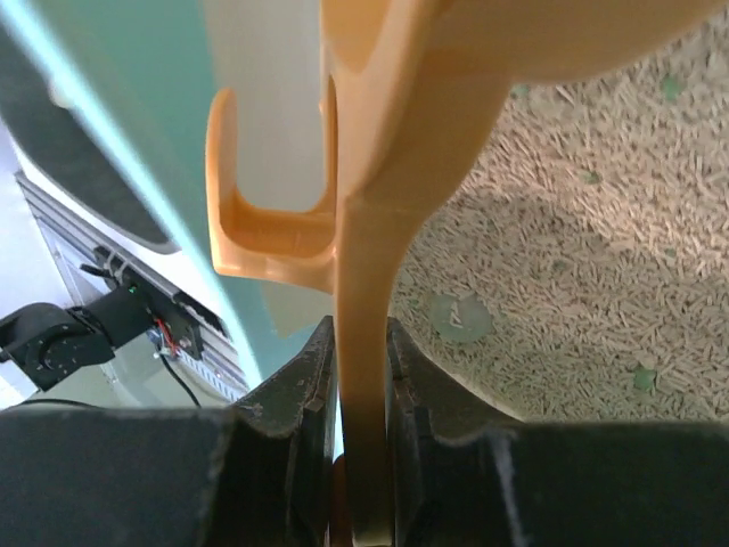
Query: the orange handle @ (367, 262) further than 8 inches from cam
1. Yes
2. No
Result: 2
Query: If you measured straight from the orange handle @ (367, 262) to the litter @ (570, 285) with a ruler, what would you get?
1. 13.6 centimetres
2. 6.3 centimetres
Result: 1
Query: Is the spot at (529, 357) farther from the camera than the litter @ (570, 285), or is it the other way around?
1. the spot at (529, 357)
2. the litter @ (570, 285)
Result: 1
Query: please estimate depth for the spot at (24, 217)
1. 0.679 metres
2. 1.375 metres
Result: 1
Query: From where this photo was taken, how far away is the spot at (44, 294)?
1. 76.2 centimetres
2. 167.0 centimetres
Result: 1
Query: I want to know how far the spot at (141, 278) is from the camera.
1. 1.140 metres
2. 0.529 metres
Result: 2
